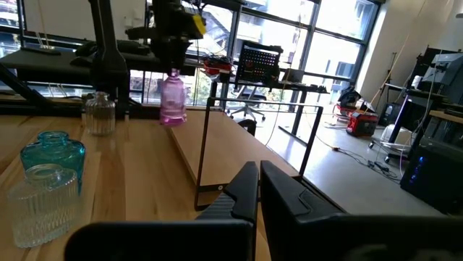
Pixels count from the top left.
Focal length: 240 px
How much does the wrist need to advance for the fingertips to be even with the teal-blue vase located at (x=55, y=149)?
Approximately 18.3 centimeters.
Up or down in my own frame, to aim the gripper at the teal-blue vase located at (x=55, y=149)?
Down.
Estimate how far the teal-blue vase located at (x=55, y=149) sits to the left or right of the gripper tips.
25.0 centimeters left.
